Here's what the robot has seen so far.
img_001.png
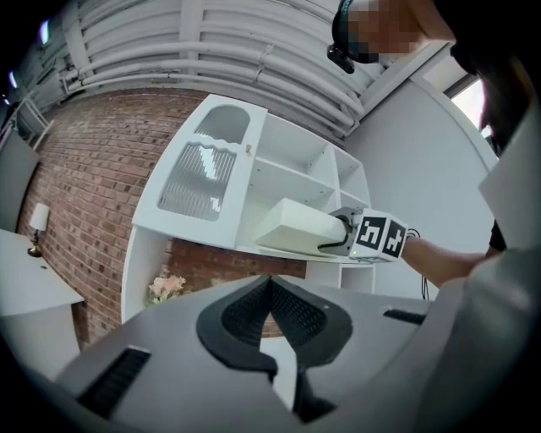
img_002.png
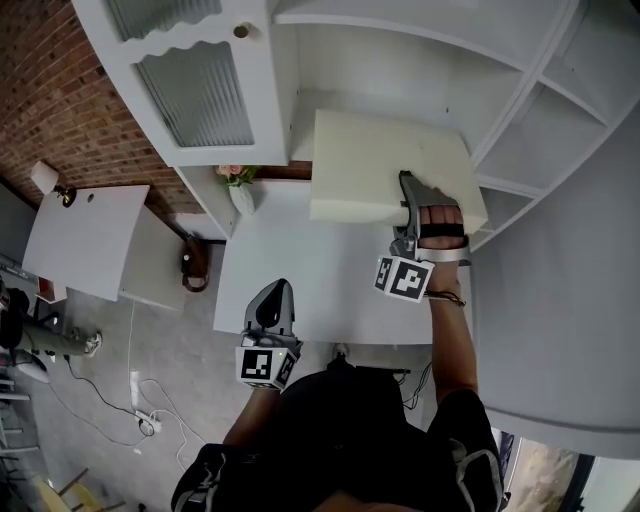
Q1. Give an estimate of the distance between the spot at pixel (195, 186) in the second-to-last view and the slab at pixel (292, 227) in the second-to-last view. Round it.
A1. 0.30 metres

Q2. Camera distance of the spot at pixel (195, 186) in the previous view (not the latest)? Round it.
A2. 0.34 metres

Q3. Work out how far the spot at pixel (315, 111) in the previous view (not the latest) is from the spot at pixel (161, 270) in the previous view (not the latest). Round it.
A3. 1.67 metres

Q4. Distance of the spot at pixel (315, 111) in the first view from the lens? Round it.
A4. 1.02 metres

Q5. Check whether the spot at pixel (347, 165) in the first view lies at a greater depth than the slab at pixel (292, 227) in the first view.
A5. Yes

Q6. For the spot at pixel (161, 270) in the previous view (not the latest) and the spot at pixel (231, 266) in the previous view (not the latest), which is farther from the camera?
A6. The spot at pixel (231, 266) in the previous view (not the latest)

